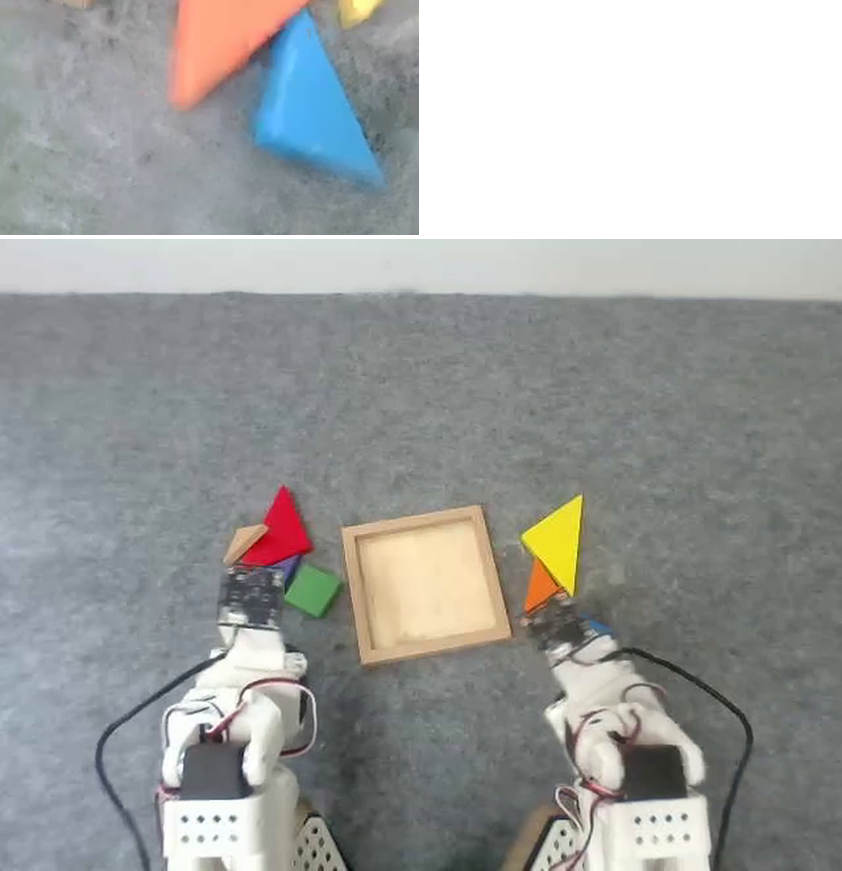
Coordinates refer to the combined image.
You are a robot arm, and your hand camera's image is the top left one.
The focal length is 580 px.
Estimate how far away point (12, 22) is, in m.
0.123
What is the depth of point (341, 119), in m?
0.134
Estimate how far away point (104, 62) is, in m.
0.128
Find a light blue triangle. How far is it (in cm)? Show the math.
Pixel: (303, 110)
Opposite edges: (255, 137), (346, 95)
Apparent size = sqrt((346 - 255)^2 + (137 - 95)^2) = 100 px
Actual size: about 2.4 cm
Depth = focal length * actual size / apparent size = 580 * 2.4 / 100 = 13.9 cm
